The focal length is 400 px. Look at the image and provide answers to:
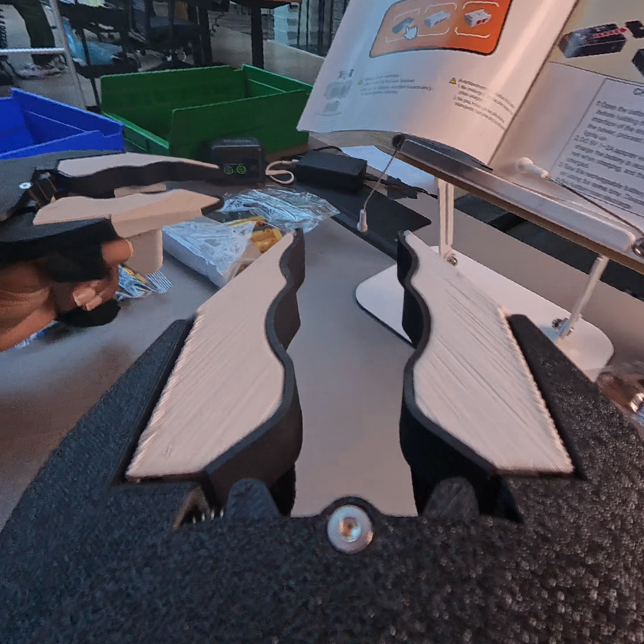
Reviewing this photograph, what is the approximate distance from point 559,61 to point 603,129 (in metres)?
0.06

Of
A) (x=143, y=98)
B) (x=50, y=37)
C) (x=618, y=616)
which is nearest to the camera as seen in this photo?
(x=618, y=616)

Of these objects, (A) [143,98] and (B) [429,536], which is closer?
(B) [429,536]

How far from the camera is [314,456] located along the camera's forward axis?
0.956 feet

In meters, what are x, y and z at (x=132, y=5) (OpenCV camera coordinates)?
(-1.499, -2.518, 2.983)

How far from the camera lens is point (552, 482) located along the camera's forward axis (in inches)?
2.44

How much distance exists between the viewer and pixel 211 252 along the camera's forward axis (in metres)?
0.41

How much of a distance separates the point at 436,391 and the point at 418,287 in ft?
0.11

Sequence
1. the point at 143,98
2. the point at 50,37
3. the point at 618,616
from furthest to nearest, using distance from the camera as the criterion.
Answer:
the point at 50,37 > the point at 143,98 > the point at 618,616

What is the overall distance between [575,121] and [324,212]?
29.9 cm

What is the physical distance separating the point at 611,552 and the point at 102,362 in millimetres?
359

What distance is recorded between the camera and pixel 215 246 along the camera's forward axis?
417 mm

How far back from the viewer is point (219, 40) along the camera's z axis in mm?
4268

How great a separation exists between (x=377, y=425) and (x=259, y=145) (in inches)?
17.05

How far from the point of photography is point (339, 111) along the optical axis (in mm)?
270

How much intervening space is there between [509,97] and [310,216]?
267mm

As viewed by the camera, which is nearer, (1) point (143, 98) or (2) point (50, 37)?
(1) point (143, 98)

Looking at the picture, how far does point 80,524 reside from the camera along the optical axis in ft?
0.20

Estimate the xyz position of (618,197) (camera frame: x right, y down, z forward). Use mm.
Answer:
(176, -74, 213)

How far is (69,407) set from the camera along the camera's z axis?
314 millimetres

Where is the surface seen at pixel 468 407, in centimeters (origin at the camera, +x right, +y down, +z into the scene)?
(2.7, 1.5, 7.3)

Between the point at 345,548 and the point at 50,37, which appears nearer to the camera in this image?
the point at 345,548

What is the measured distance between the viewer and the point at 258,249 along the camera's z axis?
42.5 cm
